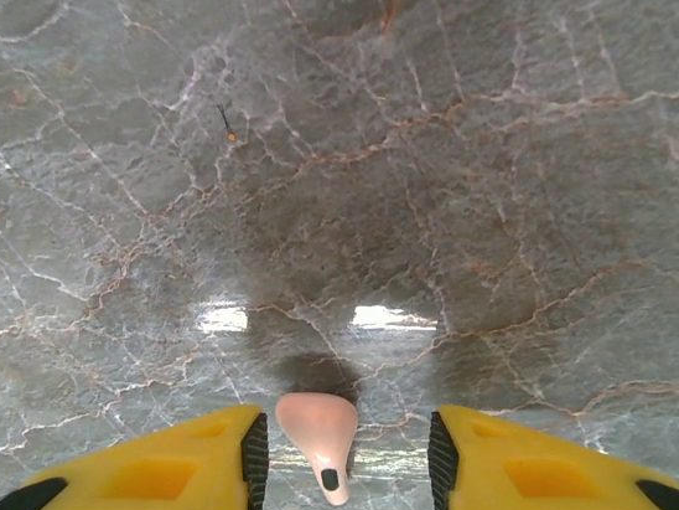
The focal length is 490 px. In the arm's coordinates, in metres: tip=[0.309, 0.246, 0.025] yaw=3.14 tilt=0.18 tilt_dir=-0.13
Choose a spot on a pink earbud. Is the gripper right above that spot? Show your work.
Pink earbud: pixel (320, 432)
Spot straight below the gripper: (348, 426)
Offset right in the image ≈ -0.005 m
Offset up in the image ≈ -0.001 m
Image right, in the arm's axes = (cos(yaw), sin(yaw)) = (cos(3.14), sin(3.14)) = (-1.000, 0.002)
Image up, in the arm's axes = (-sin(yaw), cos(yaw)) = (-0.002, -1.000)
Move = offset right * image right + offset up * image up = -0.005 * (-1.000, 0.002) + (-0.001) * (-0.002, -1.000) = (0.005, 0.001) m
New position = tip + move = (0.309, 0.246) + (0.005, 0.001) = (0.314, 0.247) m
Length of the move = sqrt(0.005^2 + 0.001^2) = 0.005 m
Lined up (within 0.02 m)? 0.005 < 0.02, so yes
